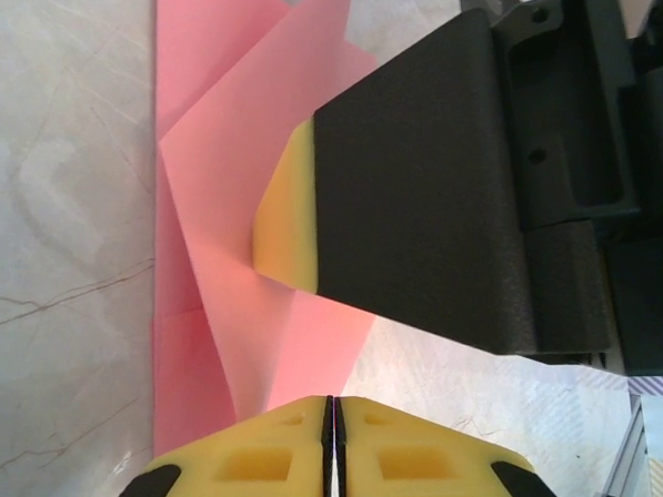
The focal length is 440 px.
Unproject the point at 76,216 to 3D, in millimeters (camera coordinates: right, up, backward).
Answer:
(-54, 7, -92)

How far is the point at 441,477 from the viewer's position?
66mm

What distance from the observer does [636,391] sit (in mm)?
561

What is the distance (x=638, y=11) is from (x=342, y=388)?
0.125 meters

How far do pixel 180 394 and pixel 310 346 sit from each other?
0.045 meters

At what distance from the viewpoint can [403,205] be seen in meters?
0.076

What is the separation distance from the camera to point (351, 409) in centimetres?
8.0

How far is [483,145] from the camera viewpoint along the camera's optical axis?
0.069 metres

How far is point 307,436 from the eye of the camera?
7.0 centimetres

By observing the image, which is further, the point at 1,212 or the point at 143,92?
the point at 143,92

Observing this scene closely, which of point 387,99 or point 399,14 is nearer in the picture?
point 387,99

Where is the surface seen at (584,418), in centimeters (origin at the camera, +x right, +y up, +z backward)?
(21.7, -14.6, -36.9)

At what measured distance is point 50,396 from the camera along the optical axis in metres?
0.086

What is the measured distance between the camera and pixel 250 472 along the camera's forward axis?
6.9 centimetres

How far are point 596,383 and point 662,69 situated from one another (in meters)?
0.428

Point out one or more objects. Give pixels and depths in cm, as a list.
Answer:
- paper [227,174]: 12.1 cm

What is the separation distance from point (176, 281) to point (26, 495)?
0.051 meters

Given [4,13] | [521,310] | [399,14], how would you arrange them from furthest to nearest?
[399,14] → [4,13] → [521,310]
